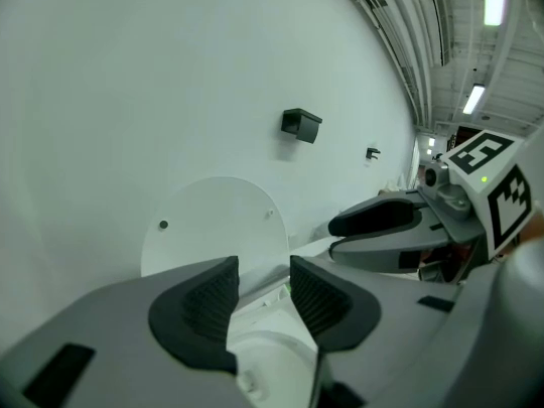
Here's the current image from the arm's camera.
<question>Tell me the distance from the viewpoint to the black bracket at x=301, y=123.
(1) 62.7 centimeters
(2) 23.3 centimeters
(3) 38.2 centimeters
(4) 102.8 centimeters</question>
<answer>(1) 62.7 centimeters</answer>
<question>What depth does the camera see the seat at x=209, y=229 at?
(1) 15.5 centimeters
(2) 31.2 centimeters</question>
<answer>(2) 31.2 centimeters</answer>
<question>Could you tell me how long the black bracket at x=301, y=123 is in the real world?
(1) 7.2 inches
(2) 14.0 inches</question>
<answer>(1) 7.2 inches</answer>
